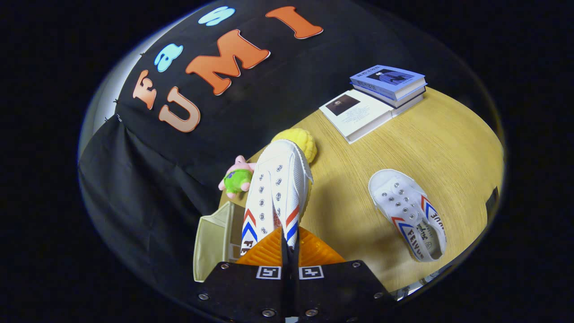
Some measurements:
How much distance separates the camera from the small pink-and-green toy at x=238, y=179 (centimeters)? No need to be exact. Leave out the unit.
53
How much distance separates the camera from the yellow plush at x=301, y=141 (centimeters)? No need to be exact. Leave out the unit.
38
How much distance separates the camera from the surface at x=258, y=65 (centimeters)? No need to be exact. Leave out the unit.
49
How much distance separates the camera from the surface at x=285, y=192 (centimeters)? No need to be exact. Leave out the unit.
14
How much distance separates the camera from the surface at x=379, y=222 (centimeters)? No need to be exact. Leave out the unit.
22
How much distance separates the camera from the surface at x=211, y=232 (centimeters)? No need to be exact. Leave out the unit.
35
